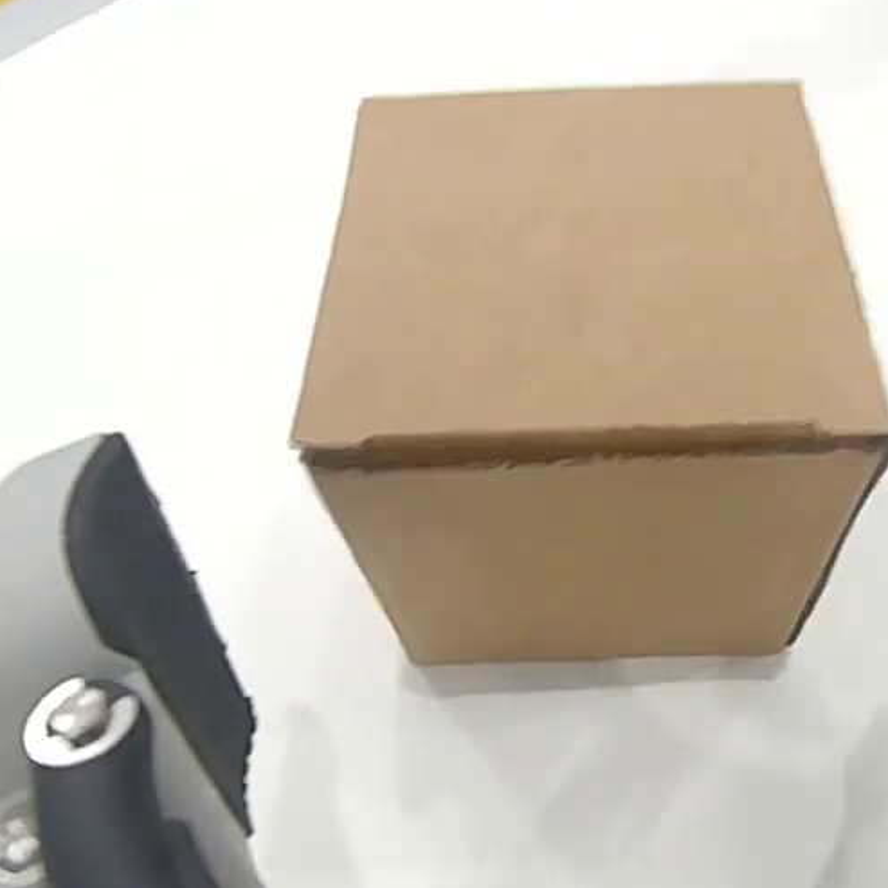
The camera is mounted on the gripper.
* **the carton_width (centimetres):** 8.2
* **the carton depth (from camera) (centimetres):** 12.2
